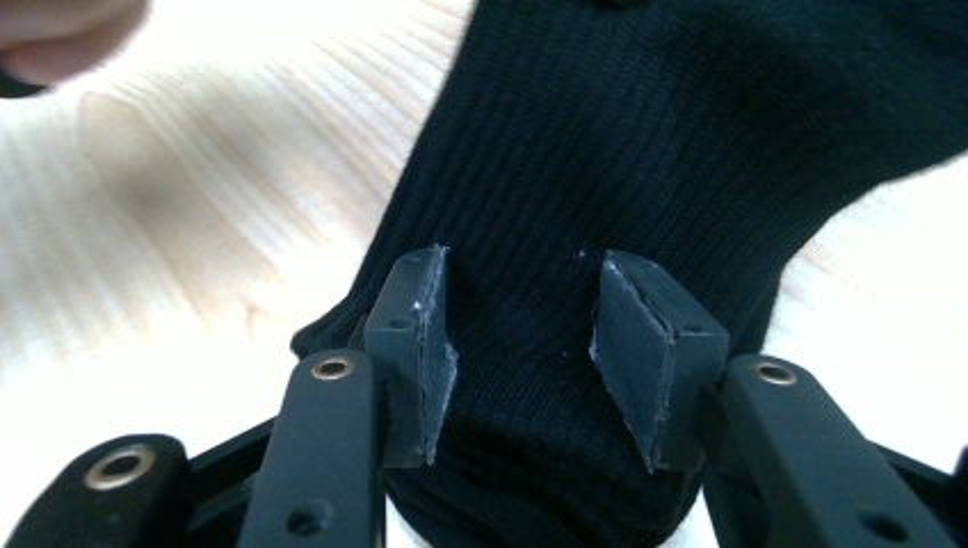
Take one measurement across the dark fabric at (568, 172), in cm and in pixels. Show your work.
Real size ≈ 8.4 cm
Opposite edges: (449, 80), (766, 324)
Apparent size = sqrt((766 - 449)^2 + (324 - 80)^2) = 400 px
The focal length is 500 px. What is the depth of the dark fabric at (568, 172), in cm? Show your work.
Depth = focal length * real size / apparent size = 500 * 8.4 / 400 = 10.5 cm
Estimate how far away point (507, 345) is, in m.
0.099
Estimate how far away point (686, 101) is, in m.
0.096
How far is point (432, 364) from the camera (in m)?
0.079
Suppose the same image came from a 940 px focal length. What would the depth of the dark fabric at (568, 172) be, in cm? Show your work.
Depth = focal length * real size / apparent size = 940 * 8.4 / 400 = 19.7 cm
